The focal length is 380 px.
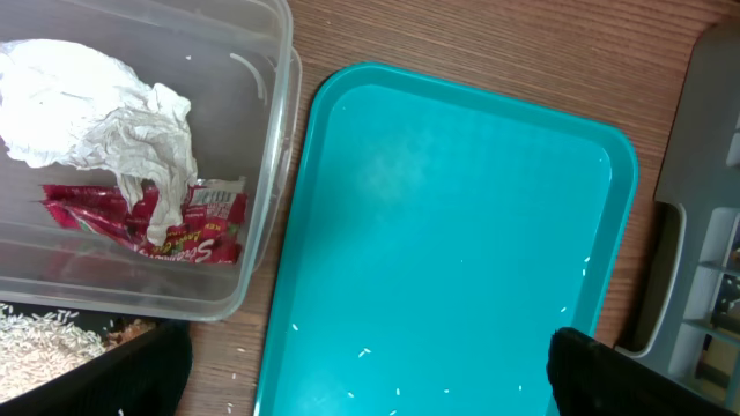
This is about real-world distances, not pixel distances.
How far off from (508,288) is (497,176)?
10.7 centimetres

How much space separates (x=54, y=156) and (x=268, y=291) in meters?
0.18

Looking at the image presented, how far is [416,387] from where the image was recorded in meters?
0.35

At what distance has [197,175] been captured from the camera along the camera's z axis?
0.940ft

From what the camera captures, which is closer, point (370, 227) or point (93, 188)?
point (93, 188)

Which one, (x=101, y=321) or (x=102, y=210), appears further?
(x=101, y=321)

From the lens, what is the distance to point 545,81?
0.34 metres

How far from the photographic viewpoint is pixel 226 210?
0.27 m

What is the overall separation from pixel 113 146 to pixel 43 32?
105 mm

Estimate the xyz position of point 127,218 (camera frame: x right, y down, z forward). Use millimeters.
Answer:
(-169, 7, 258)

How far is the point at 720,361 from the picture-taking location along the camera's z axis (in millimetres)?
311

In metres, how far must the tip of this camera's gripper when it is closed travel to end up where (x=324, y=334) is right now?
0.25

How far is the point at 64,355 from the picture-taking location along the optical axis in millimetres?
287

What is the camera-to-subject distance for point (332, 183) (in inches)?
12.30

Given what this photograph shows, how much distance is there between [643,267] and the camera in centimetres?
38.2

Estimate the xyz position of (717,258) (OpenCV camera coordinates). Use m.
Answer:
(0.296, 0.042, 0.318)

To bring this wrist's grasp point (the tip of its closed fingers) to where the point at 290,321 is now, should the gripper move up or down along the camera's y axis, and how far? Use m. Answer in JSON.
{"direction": "down", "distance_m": 0.063}

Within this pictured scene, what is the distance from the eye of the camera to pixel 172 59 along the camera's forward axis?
0.903ft

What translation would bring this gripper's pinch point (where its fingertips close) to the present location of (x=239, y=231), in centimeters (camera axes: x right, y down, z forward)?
(-9.1, -1.8, 16.7)

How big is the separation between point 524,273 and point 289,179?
0.23m

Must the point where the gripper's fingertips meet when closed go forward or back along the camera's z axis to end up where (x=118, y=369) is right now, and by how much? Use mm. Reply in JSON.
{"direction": "back", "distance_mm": 26}

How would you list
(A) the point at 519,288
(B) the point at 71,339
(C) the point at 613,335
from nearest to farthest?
(B) the point at 71,339 < (A) the point at 519,288 < (C) the point at 613,335

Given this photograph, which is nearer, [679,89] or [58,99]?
[58,99]

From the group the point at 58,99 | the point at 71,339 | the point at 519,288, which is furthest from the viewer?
the point at 519,288

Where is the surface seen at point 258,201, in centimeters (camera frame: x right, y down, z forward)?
(-5.9, -0.4, 19.6)

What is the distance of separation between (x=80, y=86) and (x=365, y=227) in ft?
0.73

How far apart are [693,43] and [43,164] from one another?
56.2cm
